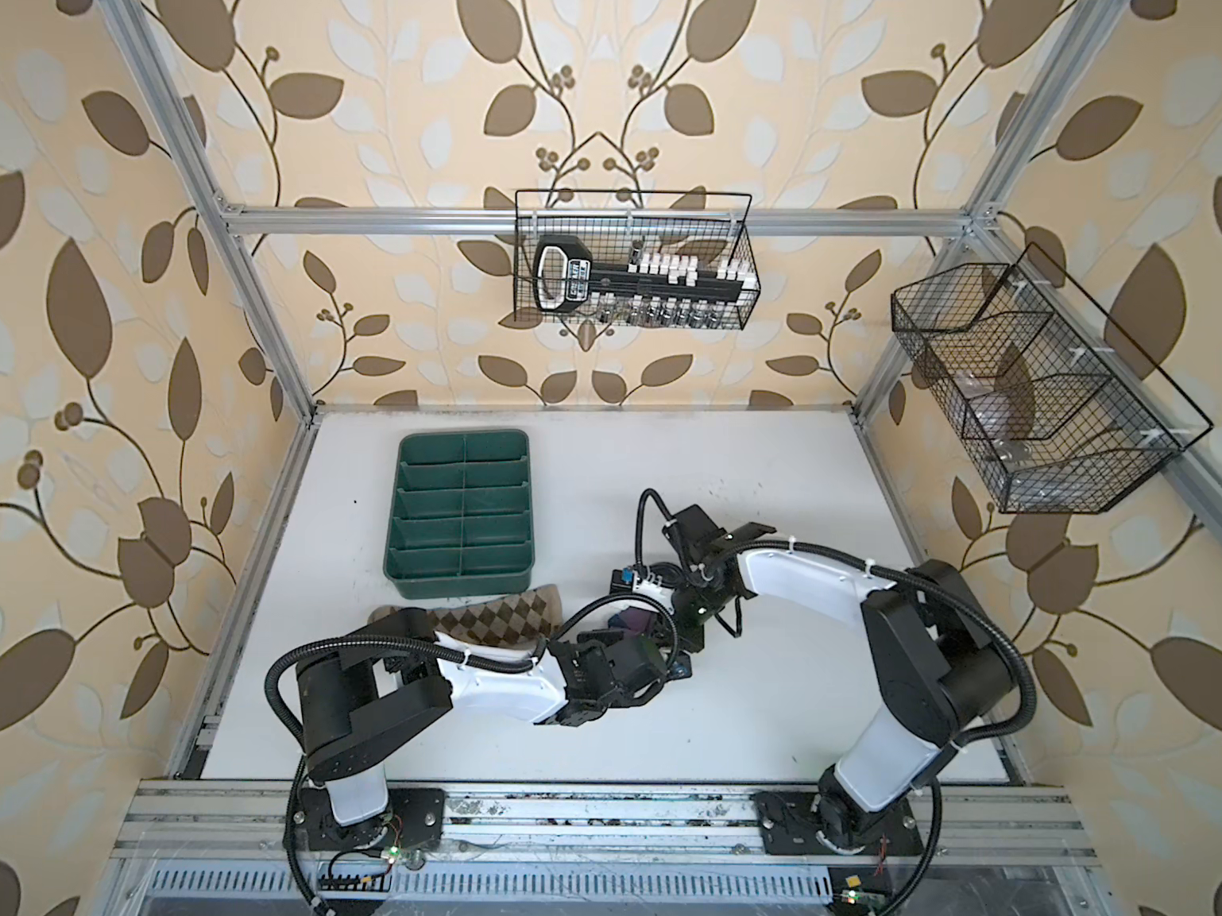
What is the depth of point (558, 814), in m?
0.762
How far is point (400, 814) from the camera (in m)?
0.749
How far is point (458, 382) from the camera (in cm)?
121.0
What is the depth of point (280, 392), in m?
1.188
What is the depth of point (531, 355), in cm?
115.2
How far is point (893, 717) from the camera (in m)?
0.512
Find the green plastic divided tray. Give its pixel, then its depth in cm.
(460, 523), 97.2 cm
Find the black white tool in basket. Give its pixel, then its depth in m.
(670, 289), 0.842 m
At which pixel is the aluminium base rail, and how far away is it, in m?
(699, 844), 0.742 m
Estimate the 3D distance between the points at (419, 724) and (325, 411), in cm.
94.2
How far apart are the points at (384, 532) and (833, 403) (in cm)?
96.5
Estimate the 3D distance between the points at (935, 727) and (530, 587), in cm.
59.9
